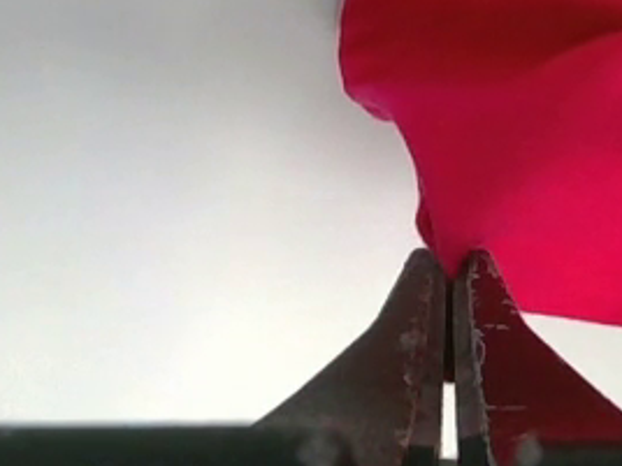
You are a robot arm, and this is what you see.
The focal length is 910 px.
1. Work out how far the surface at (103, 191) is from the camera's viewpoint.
approximately 7.8 in
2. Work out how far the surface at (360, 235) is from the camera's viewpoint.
approximately 8.4 in
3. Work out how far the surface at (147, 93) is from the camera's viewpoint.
approximately 7.4 in
